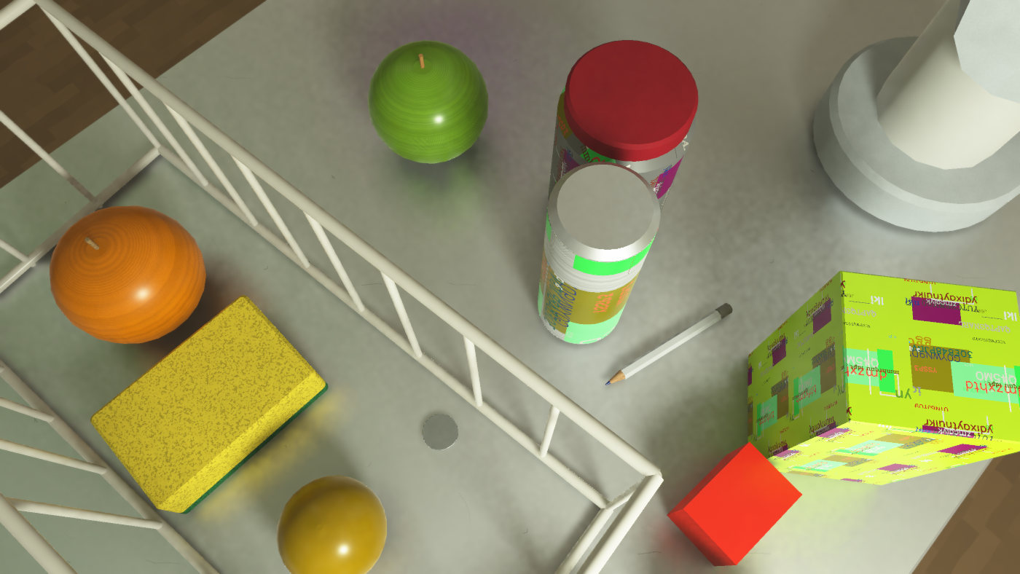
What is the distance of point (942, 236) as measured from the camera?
478 mm

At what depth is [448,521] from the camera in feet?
1.344

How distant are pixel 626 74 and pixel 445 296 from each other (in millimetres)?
177

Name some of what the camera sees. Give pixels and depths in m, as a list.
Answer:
- block (734, 505): 0.373 m
- jar (626, 113): 0.370 m

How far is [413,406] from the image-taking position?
435 mm

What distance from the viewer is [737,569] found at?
401 millimetres

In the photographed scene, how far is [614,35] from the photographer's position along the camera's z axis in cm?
54.0

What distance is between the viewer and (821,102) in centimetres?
50.1

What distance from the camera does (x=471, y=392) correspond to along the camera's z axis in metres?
0.431

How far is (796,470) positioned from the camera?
1.346 feet

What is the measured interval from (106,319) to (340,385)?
0.133 meters

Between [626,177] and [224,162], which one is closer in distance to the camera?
[626,177]

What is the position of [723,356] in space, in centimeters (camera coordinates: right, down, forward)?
(13.3, 4.3, 44.7)

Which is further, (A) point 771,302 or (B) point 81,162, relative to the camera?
(B) point 81,162

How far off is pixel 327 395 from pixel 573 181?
207 mm

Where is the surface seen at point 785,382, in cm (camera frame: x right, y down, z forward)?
(14.4, 5.0, 37.4)

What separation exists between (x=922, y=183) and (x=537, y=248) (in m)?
0.246

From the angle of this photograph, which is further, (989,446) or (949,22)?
(949,22)
